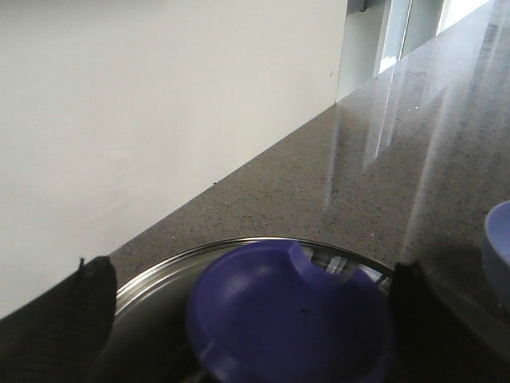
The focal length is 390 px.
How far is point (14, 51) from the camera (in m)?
0.27
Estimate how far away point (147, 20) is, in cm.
34.3
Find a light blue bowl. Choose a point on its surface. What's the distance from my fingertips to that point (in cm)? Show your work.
Where the fingertips would meet: at (254, 287), depth: about 11.6 cm
Light blue bowl: at (491, 263), depth: about 32.5 cm
Ahead = object depth - fingertip depth = 32.5 - 11.6 = 20.9 cm
Right of the fingertips: about 19.3 cm
Down from the fingertips: about 3.9 cm
Total distance = sqrt(ahead^2 + right^2 + down^2) = sqrt(20.9^2 + 19.3^2 + 3.9^2) = 28.7 cm
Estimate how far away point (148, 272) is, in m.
0.20
